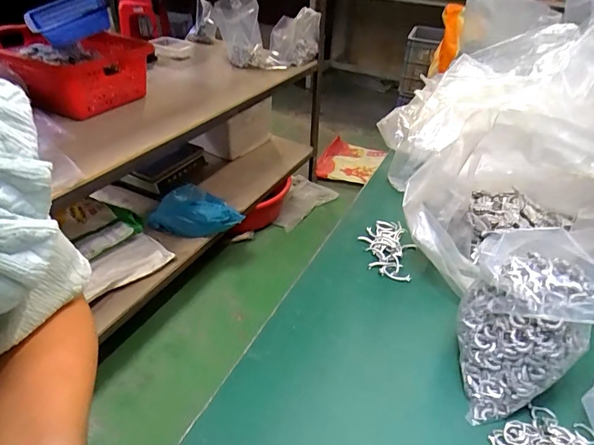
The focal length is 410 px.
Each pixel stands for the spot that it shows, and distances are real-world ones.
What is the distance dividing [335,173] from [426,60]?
0.634 m

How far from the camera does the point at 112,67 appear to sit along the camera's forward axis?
1283mm

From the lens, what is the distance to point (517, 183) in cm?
54.0

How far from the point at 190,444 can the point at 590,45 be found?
2.149 ft

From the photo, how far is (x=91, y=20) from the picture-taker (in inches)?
49.79

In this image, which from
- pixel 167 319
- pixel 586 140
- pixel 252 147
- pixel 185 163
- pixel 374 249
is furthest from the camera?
pixel 252 147

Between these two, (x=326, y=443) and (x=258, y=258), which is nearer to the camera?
(x=326, y=443)

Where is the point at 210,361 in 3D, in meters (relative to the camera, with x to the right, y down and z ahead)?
(-0.253, 0.408, 1.194)

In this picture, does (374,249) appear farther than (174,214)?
No

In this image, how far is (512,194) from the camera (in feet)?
1.756

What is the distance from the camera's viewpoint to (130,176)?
1.444 metres

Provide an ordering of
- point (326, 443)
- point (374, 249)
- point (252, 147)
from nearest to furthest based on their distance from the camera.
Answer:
1. point (326, 443)
2. point (374, 249)
3. point (252, 147)

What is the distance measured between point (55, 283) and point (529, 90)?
0.604 meters

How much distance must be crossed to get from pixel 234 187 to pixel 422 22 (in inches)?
45.03

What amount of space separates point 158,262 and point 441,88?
0.900 m

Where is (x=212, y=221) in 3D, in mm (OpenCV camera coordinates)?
(-259, -3, 1257)

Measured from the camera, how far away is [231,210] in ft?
4.290

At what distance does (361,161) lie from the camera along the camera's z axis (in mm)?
1979

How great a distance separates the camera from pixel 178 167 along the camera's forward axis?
4.790 feet

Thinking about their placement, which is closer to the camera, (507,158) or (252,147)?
(507,158)

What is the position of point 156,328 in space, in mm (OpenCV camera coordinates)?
(-423, 320, 1227)

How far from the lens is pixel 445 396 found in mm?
343

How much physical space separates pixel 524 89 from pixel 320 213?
1.264 m
